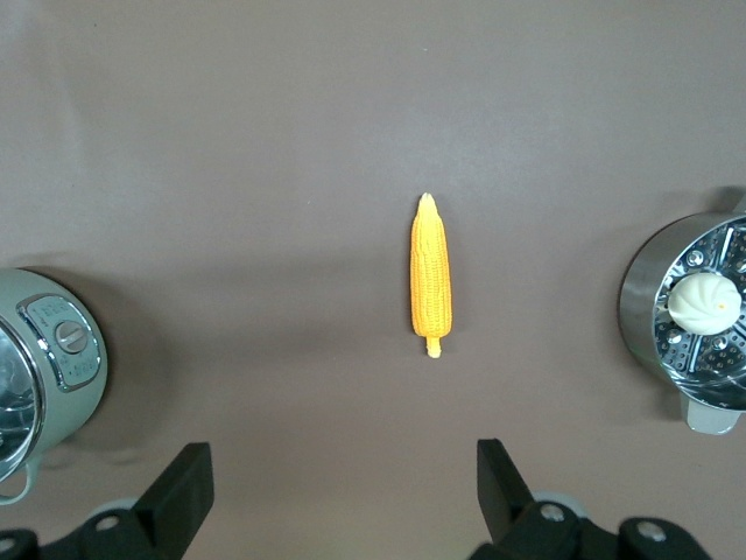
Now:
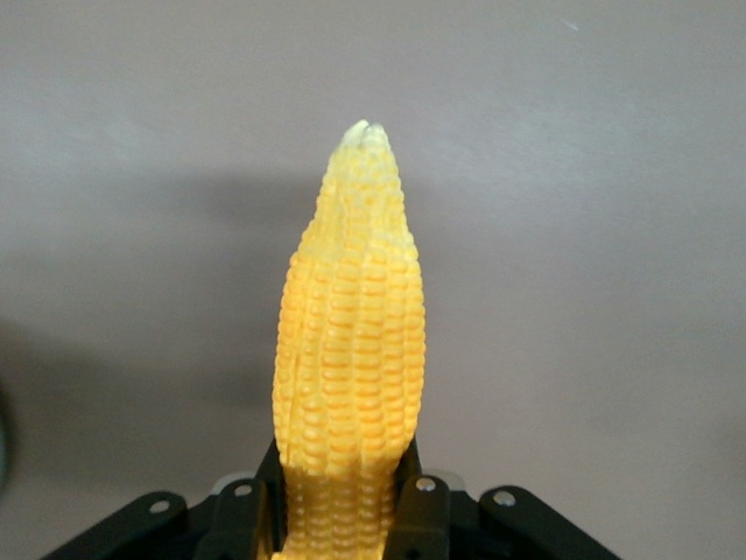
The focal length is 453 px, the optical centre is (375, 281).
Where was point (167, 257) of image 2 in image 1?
[208, 213]
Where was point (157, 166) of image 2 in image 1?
[198, 157]
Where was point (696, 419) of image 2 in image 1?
[543, 268]
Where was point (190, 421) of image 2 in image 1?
[231, 321]
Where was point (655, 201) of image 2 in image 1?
[490, 138]
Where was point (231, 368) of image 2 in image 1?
[255, 280]
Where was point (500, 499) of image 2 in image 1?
on the gripper
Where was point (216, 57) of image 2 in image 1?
[228, 89]
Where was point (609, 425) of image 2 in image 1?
[493, 280]
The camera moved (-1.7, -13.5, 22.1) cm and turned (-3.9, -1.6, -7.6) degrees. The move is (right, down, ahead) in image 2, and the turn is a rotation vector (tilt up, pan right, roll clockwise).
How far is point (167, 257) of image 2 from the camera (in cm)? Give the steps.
Same point in image 1: (208, 213)
Lens distortion: small
Corrected for the turn = (208, 213) rotated by (3.9, 1.6, 7.6) degrees = (232, 161)
Parallax in y = 161 - 257 = -96 px
Pixels from centre = 161 - 281 = -120 px
Depth = (focal length * move down - pixels from centre * move ahead) / parallax = (453 * (-13.5) - (-120) * 22.1) / (-96) = (-6115.5 - (-2652)) / (-96) = -3463.5 / (-96) = 36.1 cm
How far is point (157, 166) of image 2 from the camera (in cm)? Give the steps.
Same point in image 1: (198, 157)
Lens distortion: small
Corrected for the turn = (198, 157) rotated by (3.9, 1.6, 7.6) degrees = (229, 103)
Parallax in x = 229 - 157 = 72 px
Pixels from centre = 229 - 375 = -146 px
Depth = (focal length * move right - pixels from centre * move ahead) / parallax = (453 * (-1.7) - (-146) * 22.1) / 72 = (-770.1 - (-3226.6)) / 72 = 2456.5 / 72 = 34.1 cm
